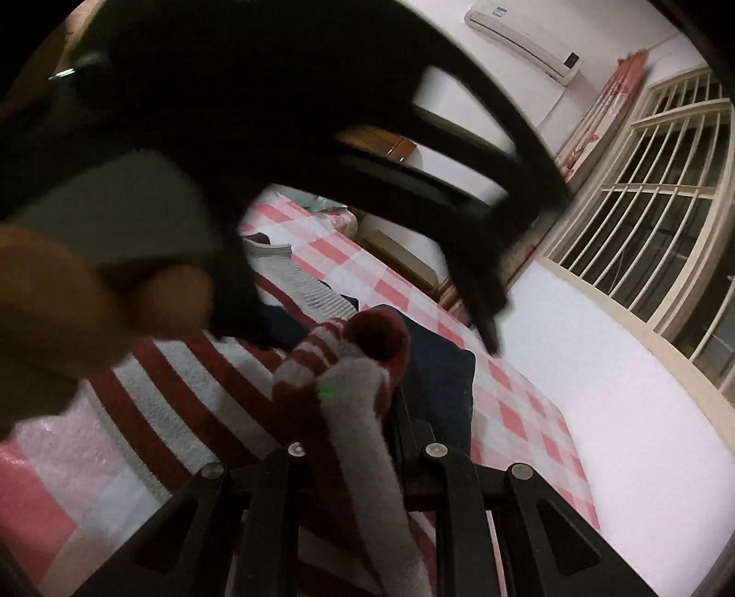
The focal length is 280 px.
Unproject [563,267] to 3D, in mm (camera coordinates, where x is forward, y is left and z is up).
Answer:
(924, -815, 202)

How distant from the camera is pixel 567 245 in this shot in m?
0.981

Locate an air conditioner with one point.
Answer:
[524, 36]

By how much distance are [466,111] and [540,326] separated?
143.3 centimetres

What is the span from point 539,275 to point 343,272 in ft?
3.453

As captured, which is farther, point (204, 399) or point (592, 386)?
point (592, 386)

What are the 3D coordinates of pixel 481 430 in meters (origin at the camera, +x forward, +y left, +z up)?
(0.263, -0.124, -0.120)

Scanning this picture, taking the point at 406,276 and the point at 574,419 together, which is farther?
the point at 406,276

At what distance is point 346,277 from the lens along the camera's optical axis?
358 mm

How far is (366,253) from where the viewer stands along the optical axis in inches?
19.05

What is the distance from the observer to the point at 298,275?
0.266 meters

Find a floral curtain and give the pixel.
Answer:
(597,106)

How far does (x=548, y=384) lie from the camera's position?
0.641 m

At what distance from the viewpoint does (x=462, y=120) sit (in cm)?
138.2

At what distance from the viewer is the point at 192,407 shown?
0.393 ft

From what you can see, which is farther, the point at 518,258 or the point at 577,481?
the point at 518,258

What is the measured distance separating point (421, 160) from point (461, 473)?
6.015 ft

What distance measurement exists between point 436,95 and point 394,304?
1760 millimetres

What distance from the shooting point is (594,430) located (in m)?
0.406
